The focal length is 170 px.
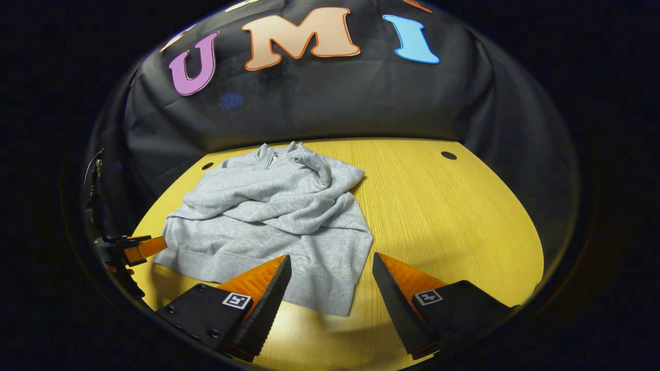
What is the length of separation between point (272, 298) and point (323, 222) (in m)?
0.16

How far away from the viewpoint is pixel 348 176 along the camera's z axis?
316mm

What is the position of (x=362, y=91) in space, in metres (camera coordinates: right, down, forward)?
(0.099, -0.350, 0.432)

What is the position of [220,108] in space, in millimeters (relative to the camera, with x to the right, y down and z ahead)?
(-412, -344, 442)

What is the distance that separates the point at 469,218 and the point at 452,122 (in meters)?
0.46

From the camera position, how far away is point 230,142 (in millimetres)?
575

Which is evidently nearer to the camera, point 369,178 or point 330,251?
point 330,251

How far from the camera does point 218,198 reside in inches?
10.01

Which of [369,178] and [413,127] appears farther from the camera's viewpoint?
[413,127]

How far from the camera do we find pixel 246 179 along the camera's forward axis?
33.4 centimetres

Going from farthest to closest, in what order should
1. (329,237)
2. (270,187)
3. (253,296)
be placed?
(270,187)
(329,237)
(253,296)

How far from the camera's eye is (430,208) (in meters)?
0.26

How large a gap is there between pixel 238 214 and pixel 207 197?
3.29 inches

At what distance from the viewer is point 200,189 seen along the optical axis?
278 millimetres

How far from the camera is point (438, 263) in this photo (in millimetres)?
175

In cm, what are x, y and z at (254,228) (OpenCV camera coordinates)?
(-12.0, 6.9, 23.7)

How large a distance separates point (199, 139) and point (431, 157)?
90.3cm

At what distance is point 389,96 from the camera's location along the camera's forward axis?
1.411 feet

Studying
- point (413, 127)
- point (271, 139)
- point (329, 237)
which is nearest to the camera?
point (329, 237)

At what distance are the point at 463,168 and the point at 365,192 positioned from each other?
325 mm

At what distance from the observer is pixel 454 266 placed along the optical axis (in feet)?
0.53

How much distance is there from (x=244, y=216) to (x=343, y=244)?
17.0 cm

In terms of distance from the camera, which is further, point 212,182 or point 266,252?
point 212,182
